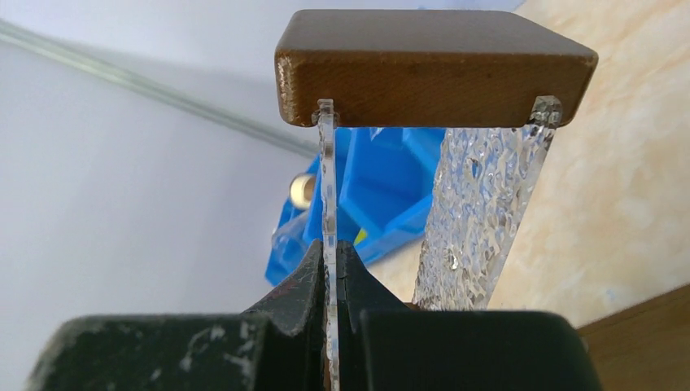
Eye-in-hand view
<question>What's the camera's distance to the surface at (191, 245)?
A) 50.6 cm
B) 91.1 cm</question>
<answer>B)</answer>
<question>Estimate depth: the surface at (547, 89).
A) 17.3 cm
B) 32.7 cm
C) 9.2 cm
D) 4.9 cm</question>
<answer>C)</answer>
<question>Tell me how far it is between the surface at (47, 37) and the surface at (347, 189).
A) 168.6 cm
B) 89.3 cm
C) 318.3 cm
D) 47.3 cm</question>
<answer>B)</answer>
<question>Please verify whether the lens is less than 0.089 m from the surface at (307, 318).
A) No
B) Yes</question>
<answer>B)</answer>
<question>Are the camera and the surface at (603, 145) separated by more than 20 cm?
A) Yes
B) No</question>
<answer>A)</answer>
